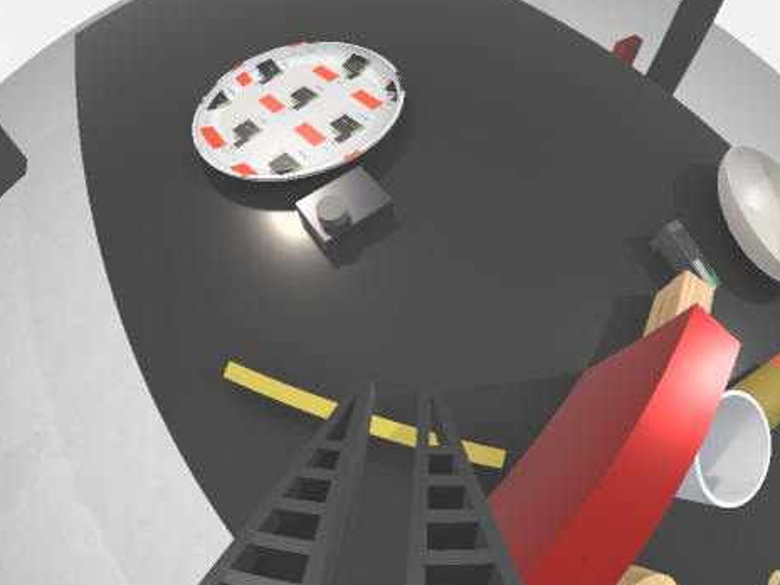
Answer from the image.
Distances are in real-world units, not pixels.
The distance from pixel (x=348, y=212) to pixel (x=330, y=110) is 5.7 inches.
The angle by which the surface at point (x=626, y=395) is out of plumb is 0°.
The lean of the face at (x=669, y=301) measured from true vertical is 0°.
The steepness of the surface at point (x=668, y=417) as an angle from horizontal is 0°.
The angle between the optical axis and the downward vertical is 24°.
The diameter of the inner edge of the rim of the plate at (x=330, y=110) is 8.5 inches.
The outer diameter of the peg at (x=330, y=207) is 0.9 inches.
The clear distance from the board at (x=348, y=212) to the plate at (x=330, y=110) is 0.4 inches.
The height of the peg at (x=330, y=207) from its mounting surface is 0.4 inches.
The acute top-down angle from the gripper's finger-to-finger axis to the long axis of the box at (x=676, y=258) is 64°.
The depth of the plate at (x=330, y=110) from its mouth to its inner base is 0.7 inches.
